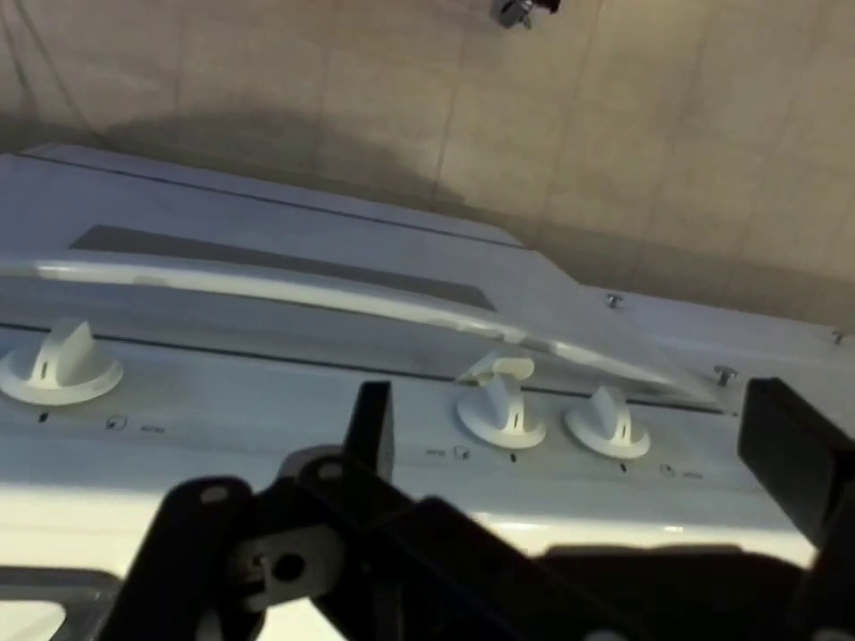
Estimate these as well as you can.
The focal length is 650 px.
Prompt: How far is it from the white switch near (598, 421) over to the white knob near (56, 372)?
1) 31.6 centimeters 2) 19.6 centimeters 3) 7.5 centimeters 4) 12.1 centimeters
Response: 1

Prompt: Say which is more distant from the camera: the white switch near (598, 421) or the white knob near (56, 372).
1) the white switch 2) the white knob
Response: 1

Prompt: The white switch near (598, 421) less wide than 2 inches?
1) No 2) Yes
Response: 2

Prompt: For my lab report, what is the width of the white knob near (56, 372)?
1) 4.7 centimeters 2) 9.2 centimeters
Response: 1

